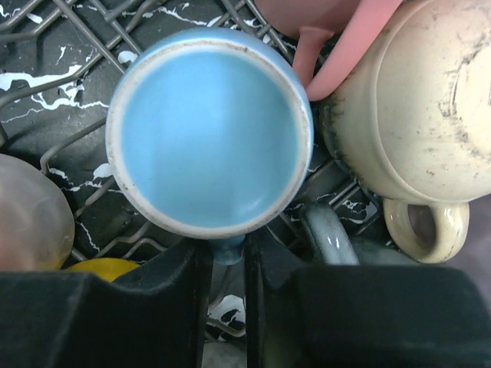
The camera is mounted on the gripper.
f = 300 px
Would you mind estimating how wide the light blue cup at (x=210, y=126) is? Approximately 58 millimetres.
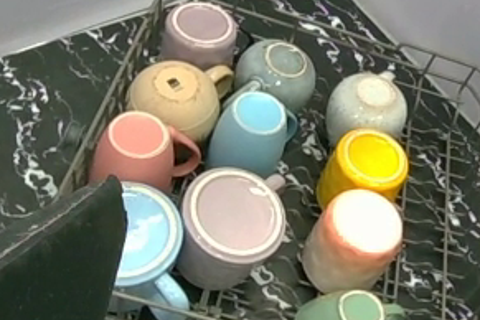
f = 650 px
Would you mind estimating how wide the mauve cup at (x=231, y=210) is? Approximately 92 millimetres.
